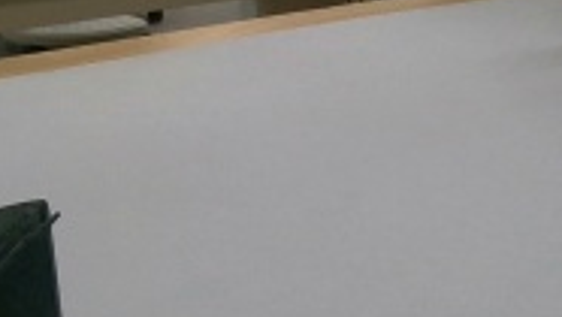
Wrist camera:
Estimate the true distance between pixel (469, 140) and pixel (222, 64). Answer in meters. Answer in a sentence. The straight-line distance between pixel (469, 140) and pixel (222, 64) is 0.175 meters.
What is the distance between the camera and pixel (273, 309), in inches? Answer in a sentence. Along the camera's viewing axis, pixel (273, 309) is 9.1 inches out.
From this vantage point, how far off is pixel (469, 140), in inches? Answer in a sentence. The z-distance from the camera to pixel (469, 140) is 13.7 inches.
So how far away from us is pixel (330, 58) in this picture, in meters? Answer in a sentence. The camera sees pixel (330, 58) at a depth of 0.451 meters.
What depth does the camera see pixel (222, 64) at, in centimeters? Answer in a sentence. The camera sees pixel (222, 64) at a depth of 44.1 centimeters.
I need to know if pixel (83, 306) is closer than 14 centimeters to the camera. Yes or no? no
